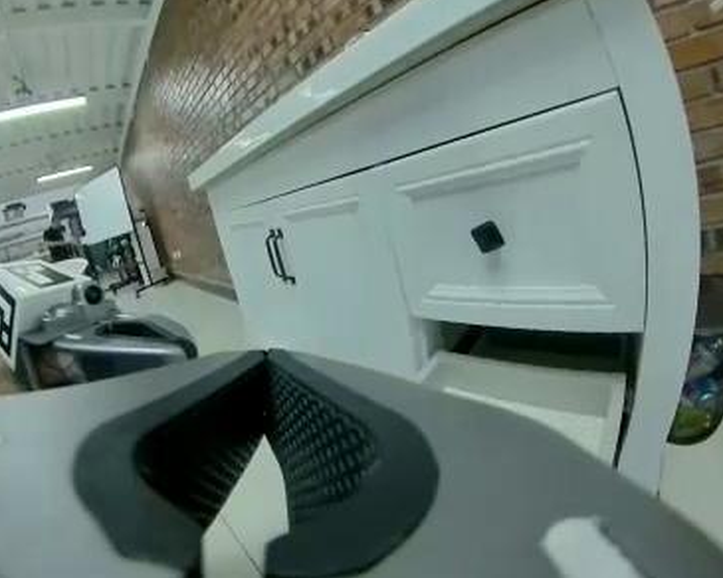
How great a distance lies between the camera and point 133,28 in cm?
156.2

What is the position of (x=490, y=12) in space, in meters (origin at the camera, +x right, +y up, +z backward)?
(0.134, 0.225, -0.197)

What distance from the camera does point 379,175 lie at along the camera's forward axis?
1.271 ft

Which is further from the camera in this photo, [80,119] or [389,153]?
[80,119]

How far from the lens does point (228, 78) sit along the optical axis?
3.925 ft

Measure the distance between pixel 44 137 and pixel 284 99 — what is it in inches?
189.32

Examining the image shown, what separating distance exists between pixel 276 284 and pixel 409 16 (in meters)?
0.621

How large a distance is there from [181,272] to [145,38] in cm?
275.3

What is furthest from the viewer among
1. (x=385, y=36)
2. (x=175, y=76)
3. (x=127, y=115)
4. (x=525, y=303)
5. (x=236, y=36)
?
(x=127, y=115)

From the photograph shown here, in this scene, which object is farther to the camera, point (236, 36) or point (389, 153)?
point (236, 36)

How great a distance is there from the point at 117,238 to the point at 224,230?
3414 millimetres

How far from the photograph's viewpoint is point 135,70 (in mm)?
2067

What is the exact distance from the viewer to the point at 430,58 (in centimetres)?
26.7

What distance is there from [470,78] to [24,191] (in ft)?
18.088

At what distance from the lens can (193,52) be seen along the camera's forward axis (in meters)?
1.302

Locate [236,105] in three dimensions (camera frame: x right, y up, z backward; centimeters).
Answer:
(-61.4, 94.5, -125.5)

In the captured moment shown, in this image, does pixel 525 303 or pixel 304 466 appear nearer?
pixel 304 466

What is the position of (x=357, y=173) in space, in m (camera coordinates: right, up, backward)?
(0.000, 0.165, -0.417)

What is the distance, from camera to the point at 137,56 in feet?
6.237

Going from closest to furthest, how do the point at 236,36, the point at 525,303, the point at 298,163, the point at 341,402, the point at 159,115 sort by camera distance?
the point at 341,402 → the point at 525,303 → the point at 298,163 → the point at 236,36 → the point at 159,115

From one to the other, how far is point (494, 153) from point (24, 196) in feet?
18.222

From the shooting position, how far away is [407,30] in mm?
236

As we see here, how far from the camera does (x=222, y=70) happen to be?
119.8 cm
